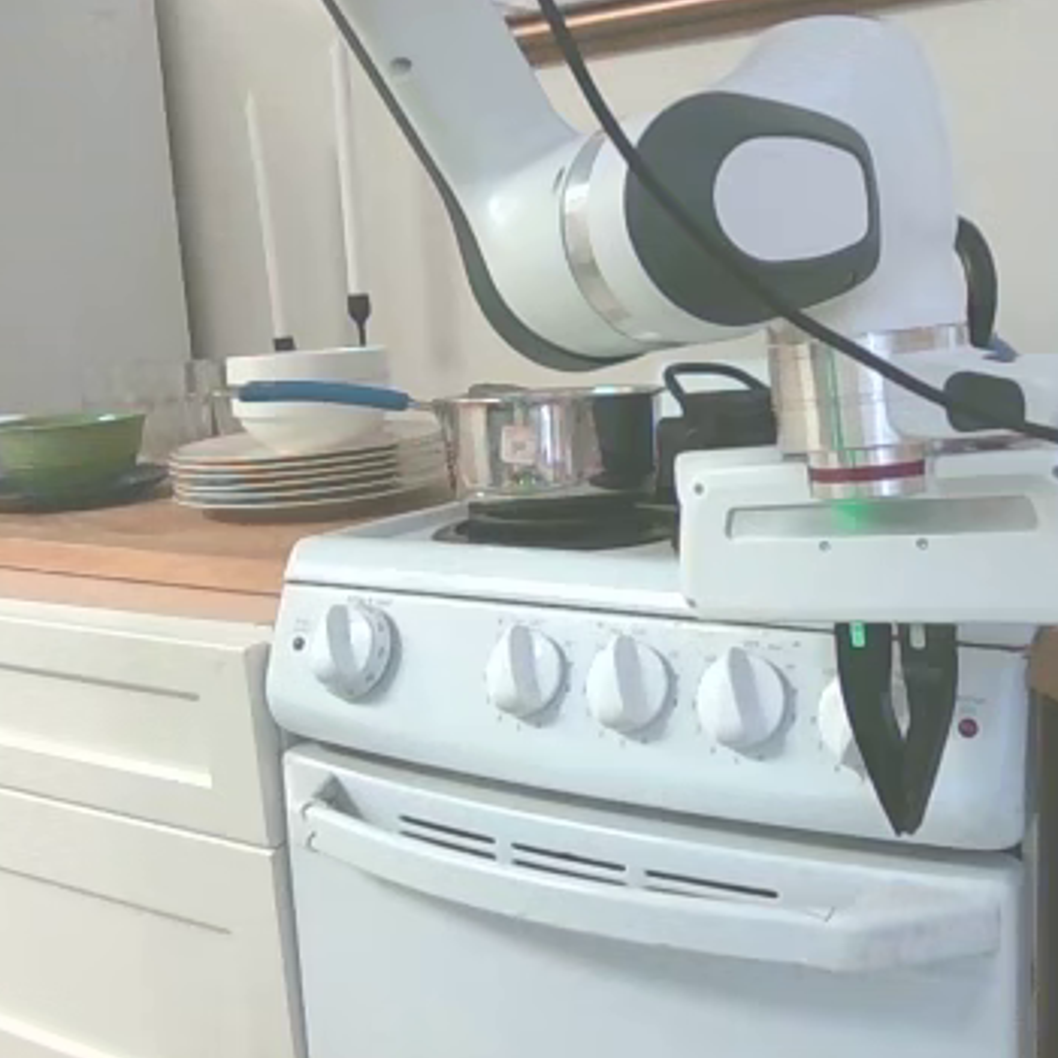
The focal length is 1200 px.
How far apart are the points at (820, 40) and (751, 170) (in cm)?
8.8
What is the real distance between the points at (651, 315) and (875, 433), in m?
0.108
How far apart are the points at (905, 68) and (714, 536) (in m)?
0.219
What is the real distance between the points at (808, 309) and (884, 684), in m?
0.179
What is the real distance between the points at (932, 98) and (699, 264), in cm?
14.5
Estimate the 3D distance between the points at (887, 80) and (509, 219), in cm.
16.2
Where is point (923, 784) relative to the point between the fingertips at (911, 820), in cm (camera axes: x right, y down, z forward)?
0.2, -2.1, -1.7
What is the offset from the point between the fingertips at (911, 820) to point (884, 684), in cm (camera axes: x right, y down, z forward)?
-1.5, -6.4, -1.3
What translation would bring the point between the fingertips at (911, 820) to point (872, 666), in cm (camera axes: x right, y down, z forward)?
-2.0, -7.1, -1.1
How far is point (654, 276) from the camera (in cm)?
42.2
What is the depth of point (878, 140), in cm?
47.1
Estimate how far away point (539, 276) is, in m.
0.479
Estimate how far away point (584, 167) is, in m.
0.451
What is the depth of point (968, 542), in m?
0.491
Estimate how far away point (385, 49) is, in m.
0.476
